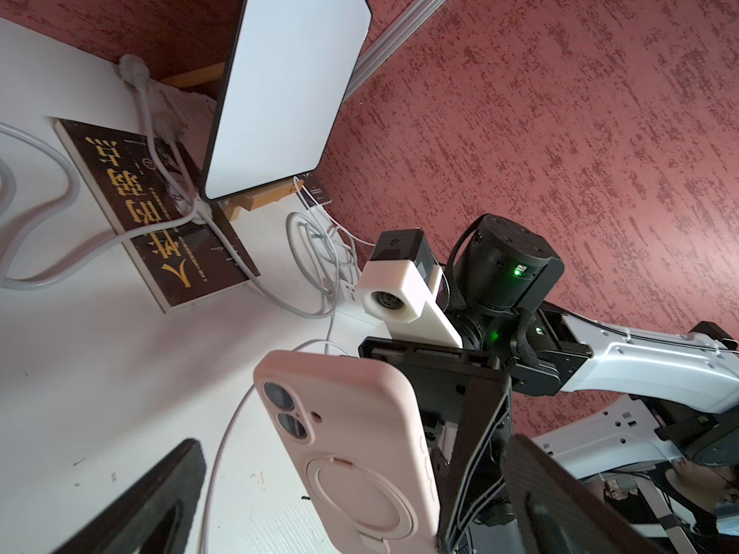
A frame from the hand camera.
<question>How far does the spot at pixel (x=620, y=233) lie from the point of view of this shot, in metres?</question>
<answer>0.656 m</answer>
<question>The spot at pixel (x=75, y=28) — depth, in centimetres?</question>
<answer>34.6 cm</answer>
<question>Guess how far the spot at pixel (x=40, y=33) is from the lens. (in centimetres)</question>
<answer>33.0 cm</answer>
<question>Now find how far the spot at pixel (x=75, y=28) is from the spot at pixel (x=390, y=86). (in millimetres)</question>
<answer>572 mm</answer>
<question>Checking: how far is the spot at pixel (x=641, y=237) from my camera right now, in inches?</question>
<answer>25.5 in</answer>
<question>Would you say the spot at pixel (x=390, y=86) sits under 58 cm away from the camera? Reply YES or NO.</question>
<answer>NO</answer>
